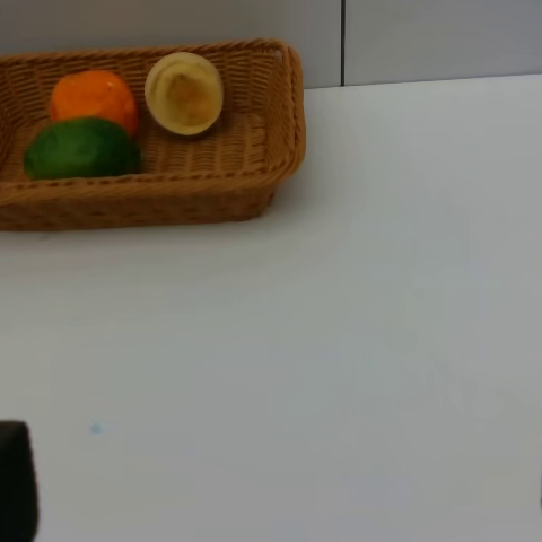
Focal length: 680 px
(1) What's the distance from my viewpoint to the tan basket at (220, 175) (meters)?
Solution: about 0.479 meters
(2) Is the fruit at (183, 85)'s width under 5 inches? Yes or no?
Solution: yes
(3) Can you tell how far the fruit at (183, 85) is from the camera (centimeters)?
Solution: about 55.7 centimeters
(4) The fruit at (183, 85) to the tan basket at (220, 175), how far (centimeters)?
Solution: about 12.1 centimeters
